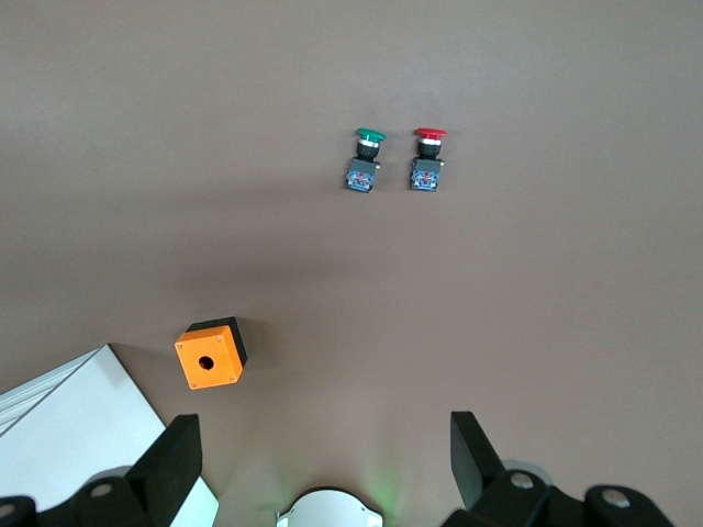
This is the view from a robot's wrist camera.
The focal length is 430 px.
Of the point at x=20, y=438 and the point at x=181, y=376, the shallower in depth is the point at x=20, y=438.
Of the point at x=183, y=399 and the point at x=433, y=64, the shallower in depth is the point at x=433, y=64.
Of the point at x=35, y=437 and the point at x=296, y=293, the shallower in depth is the point at x=35, y=437.
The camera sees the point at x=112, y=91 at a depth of 21.9 inches.
